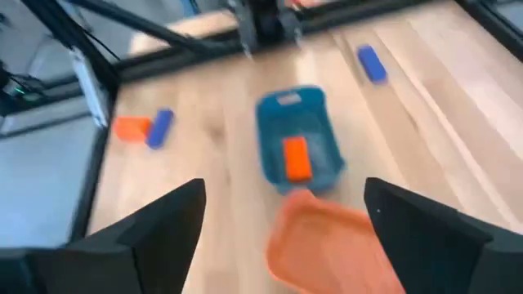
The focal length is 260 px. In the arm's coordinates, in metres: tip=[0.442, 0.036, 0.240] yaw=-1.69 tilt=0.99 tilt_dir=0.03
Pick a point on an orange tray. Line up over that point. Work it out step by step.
Orange tray: pixel (328, 260)
Going straight down, the gripper lands at: (315, 278)
Gap right in the picture ~ 0.016 m
Gap up in the picture ~ 0.019 m
Picture right, in the arm's axes = (cos(yaw), sin(yaw)) = (cos(-1.69), sin(-1.69)) = (-0.119, -0.993)
Picture up, in the arm's axes = (-sin(yaw), cos(yaw)) = (0.993, -0.119)
Move = gap right * picture right + gap up * picture up = 0.016 * (-0.119, -0.993) + 0.019 * (0.993, -0.119) = (0.017, -0.018) m
Goal = tip + move = (0.442, 0.036) + (0.017, -0.018) = (0.459, 0.018) m
Length of the move = sqrt(0.017**2 + (-0.018)**2) = 0.025 m
Lined up already (within 0.02 m)? 0.025 >= 0.02, so no
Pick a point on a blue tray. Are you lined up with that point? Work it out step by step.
Blue tray: pixel (291, 111)
Going straight down, the gripper lands at: (315, 278)
Gap right in the picture ~ -0.012 m
Gap up in the picture ~ 0.234 m
Picture right, in the arm's axes = (cos(yaw), sin(yaw)) = (cos(-1.69), sin(-1.69)) = (-0.119, -0.993)
Picture up, in the arm's axes = (-sin(yaw), cos(yaw)) = (0.993, -0.119)
Move = gap right * picture right + gap up * picture up = -0.012 * (-0.119, -0.993) + 0.234 * (0.993, -0.119) = (0.234, -0.016) m
Goal = tip + move = (0.442, 0.036) + (0.234, -0.016) = (0.676, 0.020) m
Length of the move = sqrt(0.234**2 + (-0.016)**2) = 0.235 m
Lined up (within 0.02 m)? 0.235 >= 0.02, so no
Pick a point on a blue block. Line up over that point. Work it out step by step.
Blue block: pixel (371, 64)
Going straight down, the gripper lands at: (315, 278)
Gap right in the picture ~ 0.130 m
Gap up in the picture ~ 0.321 m
Picture right, in the arm's axes = (cos(yaw), sin(yaw)) = (cos(-1.69), sin(-1.69)) = (-0.119, -0.993)
Picture up, in the arm's axes = (-sin(yaw), cos(yaw)) = (0.993, -0.119)
Move = gap right * picture right + gap up * picture up = 0.130 * (-0.119, -0.993) + 0.321 * (0.993, -0.119) = (0.303, -0.167) m
Goal = tip + move = (0.442, 0.036) + (0.303, -0.167) = (0.745, -0.131) m
Length of the move = sqrt(0.303**2 + (-0.167)**2) = 0.346 m
Lined up already (within 0.02 m)? 0.346 >= 0.02, so no
